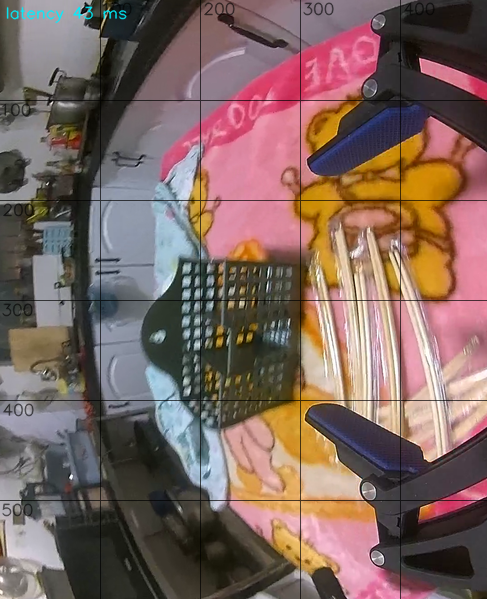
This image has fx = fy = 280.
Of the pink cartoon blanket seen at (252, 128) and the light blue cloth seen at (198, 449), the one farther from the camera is the light blue cloth.
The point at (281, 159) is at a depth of 31.4 cm.
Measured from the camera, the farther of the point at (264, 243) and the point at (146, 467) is the point at (146, 467).
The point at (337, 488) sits 27.1 cm from the camera.
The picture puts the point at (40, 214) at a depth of 137.9 cm.
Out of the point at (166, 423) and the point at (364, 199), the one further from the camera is the point at (166, 423).
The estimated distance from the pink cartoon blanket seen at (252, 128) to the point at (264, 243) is 17.2 cm.
